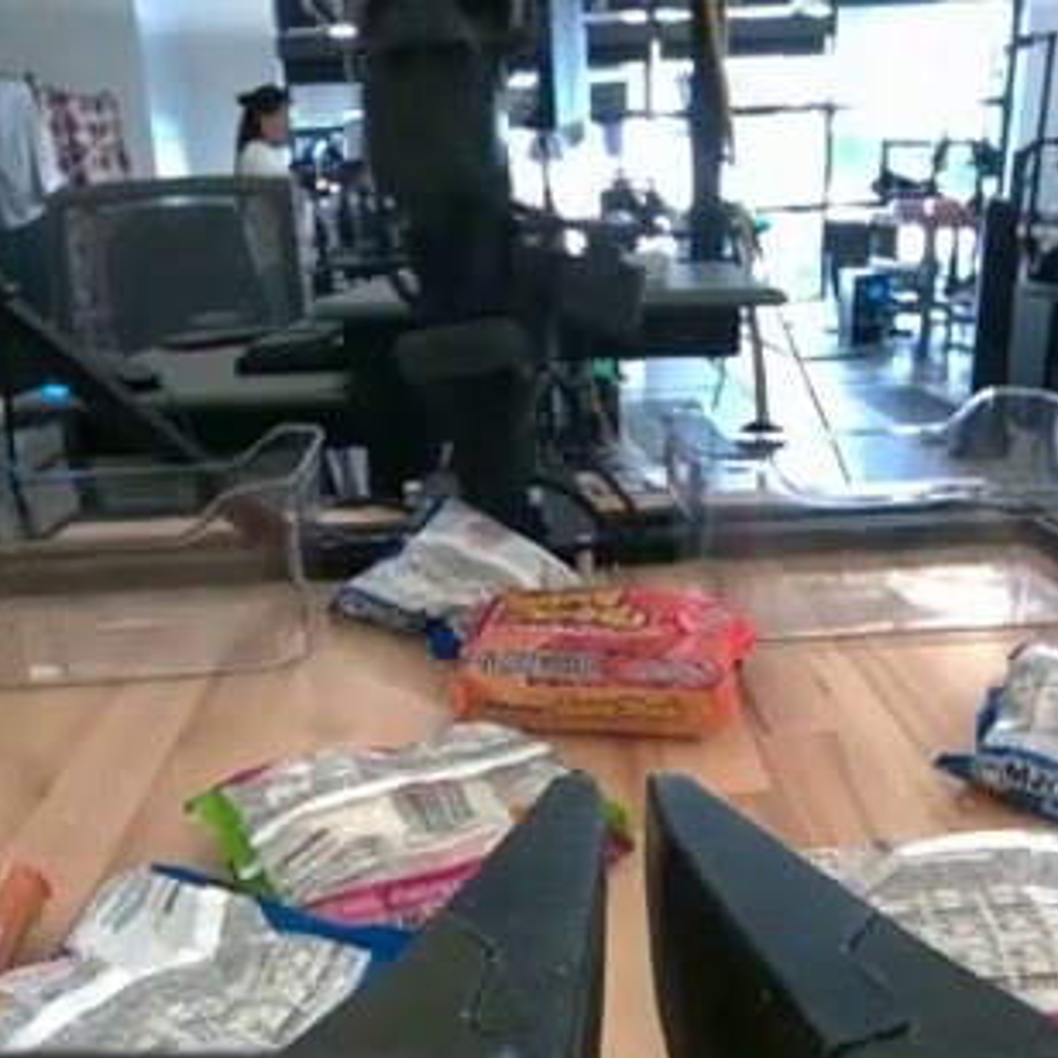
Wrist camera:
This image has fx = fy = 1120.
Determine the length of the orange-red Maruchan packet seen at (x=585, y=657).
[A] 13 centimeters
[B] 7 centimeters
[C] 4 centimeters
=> A
